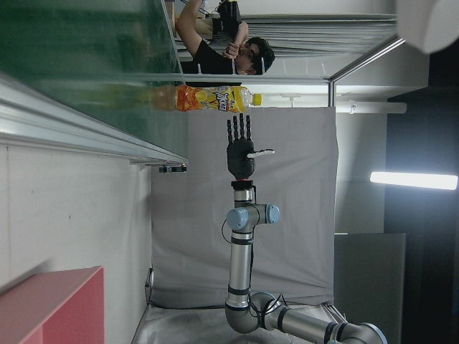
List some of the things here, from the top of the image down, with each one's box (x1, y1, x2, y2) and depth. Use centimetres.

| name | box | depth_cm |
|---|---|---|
| orange drink bottle | [176, 85, 262, 113] | 88.1 |
| grey curtain | [152, 108, 338, 308] | 169.4 |
| pink box | [0, 267, 105, 344] | 55.4 |

